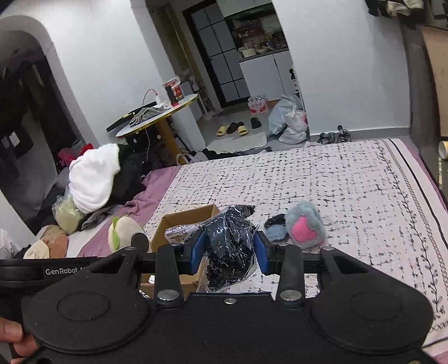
Tell me by how much point (126, 97) is farther from the camera than point (149, 198).
(a) 85.4 centimetres
(b) 41.8 centimetres
=> (a)
I want the one farther from the camera, point (347, 261) or point (357, 63).
(a) point (347, 261)
(b) point (357, 63)
=> (b)
What's the range from the camera to point (285, 20)?
(a) 108.3 centimetres
(b) 211.5 centimetres
(c) 413.1 centimetres
(d) 55.4 centimetres
=> (a)
